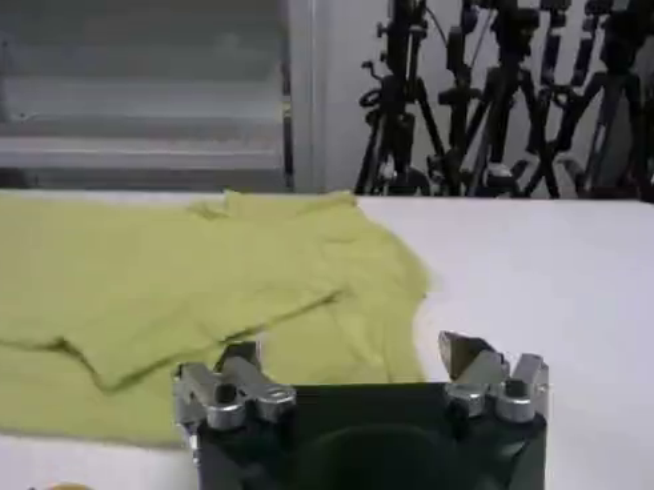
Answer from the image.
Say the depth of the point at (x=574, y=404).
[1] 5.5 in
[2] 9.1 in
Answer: [2]
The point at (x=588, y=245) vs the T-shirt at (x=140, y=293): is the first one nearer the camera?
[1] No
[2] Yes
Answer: [1]
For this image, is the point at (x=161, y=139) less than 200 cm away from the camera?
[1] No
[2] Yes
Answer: [2]
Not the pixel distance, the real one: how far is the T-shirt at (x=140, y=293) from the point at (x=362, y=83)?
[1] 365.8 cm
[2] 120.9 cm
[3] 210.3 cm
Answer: [2]
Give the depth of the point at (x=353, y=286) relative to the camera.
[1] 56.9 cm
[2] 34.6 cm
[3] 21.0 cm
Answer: [2]
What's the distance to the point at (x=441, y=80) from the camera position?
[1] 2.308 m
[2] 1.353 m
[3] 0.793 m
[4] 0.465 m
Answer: [2]
